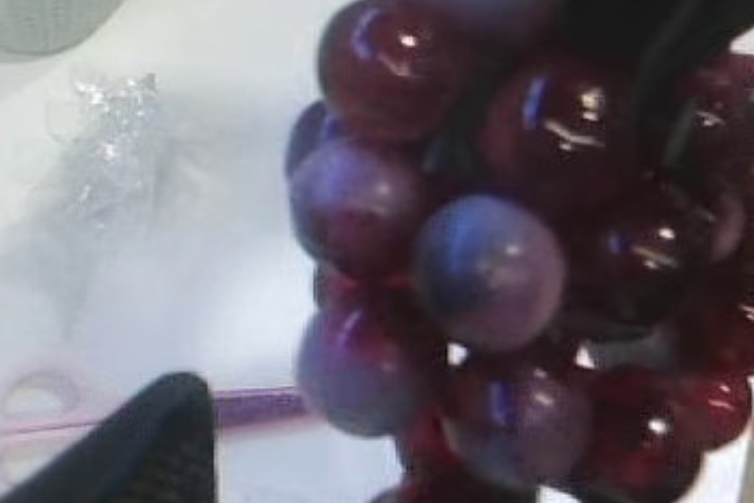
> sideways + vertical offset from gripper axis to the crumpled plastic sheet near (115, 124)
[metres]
left: 0.174m and down: 0.079m
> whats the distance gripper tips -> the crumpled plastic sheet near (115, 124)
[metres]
approximately 0.391m
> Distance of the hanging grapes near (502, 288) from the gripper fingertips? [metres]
approximately 0.019m
